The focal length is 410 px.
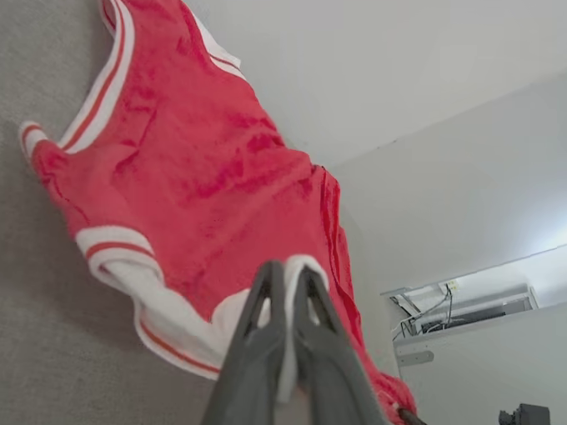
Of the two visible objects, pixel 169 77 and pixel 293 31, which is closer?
pixel 169 77

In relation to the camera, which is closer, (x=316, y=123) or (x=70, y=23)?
(x=70, y=23)

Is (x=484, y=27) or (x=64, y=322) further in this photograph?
(x=484, y=27)

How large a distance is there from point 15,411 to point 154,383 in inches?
2.73

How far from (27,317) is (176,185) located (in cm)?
11.6

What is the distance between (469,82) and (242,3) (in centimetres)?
41.7

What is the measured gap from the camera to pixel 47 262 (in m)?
0.182

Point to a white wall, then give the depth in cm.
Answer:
(465, 47), 67.0 cm

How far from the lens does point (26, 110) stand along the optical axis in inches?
7.56

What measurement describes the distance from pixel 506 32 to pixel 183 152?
61.7cm

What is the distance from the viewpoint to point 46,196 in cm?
18.9

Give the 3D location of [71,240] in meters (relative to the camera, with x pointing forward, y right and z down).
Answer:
(0.194, -0.100, 0.013)

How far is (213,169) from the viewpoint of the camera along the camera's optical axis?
0.298 meters

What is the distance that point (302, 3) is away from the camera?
59.5 centimetres

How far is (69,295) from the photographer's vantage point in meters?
0.187

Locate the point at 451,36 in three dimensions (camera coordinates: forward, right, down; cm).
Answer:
(65.0, 26.8, -28.3)

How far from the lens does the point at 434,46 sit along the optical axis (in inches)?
26.18

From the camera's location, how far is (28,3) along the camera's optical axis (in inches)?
8.37
